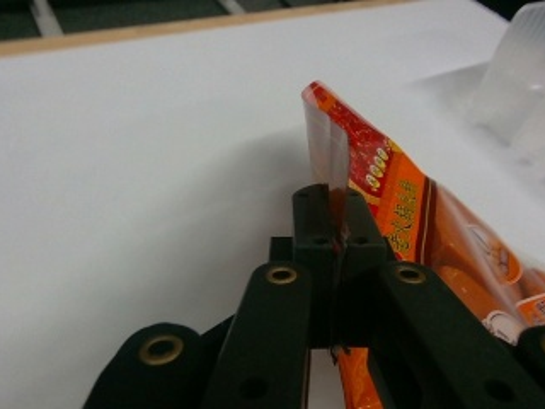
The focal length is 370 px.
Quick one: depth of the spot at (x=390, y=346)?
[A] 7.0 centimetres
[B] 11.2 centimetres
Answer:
[A]
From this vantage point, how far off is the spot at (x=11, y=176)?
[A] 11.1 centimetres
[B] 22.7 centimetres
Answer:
[B]
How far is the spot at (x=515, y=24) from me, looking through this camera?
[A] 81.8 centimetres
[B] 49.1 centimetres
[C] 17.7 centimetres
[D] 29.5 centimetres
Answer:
[D]
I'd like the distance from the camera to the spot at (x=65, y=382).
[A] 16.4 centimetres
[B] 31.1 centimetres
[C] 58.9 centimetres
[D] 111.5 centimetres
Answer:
[A]
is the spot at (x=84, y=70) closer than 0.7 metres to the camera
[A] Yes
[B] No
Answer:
[A]
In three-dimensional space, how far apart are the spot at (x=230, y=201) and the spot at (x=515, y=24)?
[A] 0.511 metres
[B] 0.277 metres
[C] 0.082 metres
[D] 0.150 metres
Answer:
[B]
